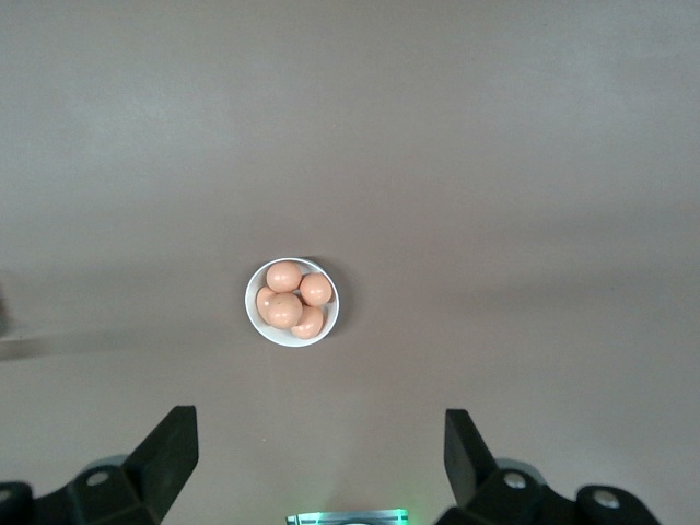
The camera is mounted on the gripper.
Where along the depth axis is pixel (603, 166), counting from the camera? 20.3in
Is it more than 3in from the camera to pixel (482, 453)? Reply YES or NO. YES
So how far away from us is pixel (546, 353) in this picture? 23.1in
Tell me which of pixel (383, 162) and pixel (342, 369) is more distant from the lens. pixel (342, 369)
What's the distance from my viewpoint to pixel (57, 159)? 21.4in
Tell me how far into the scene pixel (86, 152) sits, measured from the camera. 21.3in
